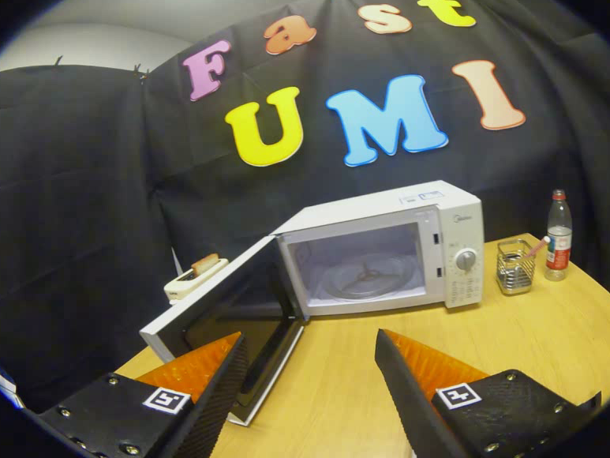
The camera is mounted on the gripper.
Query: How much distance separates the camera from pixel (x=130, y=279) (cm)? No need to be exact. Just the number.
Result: 86
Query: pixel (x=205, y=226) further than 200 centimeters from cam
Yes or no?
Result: no
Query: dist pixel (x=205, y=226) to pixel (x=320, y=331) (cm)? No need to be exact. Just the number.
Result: 74
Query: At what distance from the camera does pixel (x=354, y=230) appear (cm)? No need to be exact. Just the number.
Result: 45
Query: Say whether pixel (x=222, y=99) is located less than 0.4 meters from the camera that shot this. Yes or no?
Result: no
